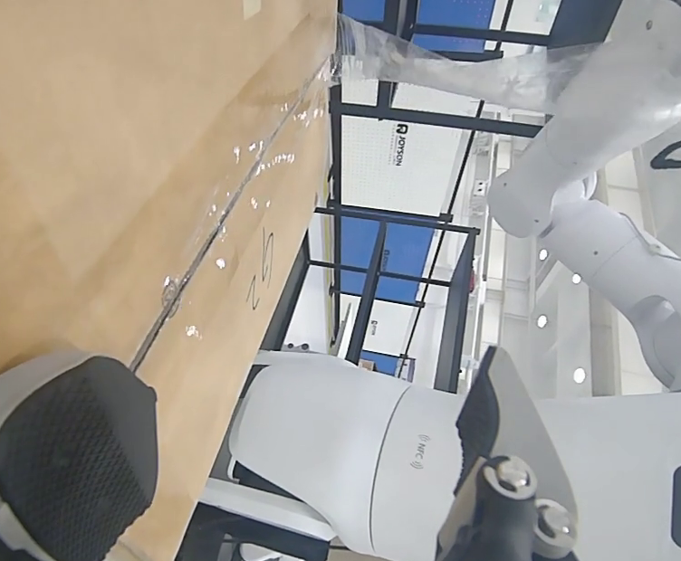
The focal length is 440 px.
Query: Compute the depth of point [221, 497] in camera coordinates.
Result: ~54.3 cm
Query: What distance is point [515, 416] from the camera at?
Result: ~10.1 cm
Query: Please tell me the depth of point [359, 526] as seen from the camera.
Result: ~46.5 cm
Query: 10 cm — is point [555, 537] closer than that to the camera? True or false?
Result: true
